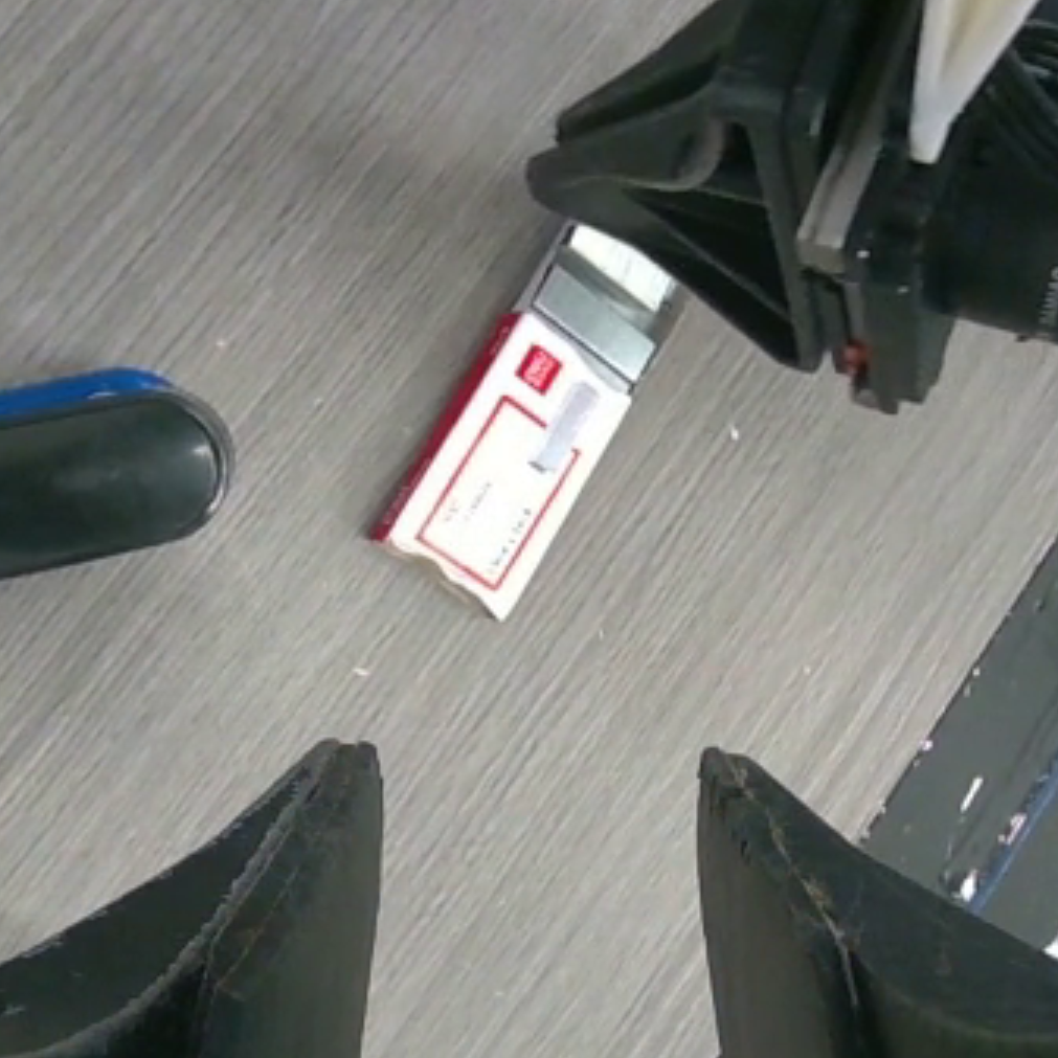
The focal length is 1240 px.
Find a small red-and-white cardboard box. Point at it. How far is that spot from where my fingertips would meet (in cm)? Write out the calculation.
Where the fingertips would meet: at (534, 773), depth ≈ 14.9 cm
Small red-and-white cardboard box: at (519, 441), depth ≈ 30.7 cm
Forward = object depth - fingertip depth = 30.7 - 14.9 = 15.8 cm
Right of the fingertips ≈ -0.7 cm
Down from the fingertips ≈ -6.3 cm
Total distance = sqrt(forward^2 + right^2 + down^2) = sqrt(15.8^2 + (-0.7)^2 + (-6.3)^2) = 17.0 cm
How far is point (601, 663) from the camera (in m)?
0.342
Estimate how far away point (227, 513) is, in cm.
28.7
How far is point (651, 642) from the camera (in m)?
0.349
